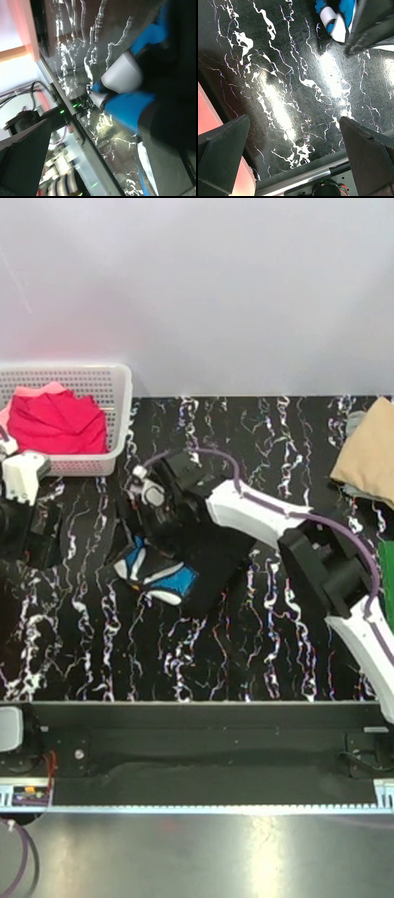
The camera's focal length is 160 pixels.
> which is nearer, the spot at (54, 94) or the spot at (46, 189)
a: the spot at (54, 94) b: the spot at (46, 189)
a
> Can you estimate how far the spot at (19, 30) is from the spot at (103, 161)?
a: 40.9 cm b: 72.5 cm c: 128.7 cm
a
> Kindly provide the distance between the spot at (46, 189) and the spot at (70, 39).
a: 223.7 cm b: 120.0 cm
b
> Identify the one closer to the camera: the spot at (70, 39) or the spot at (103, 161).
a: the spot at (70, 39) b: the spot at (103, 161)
a
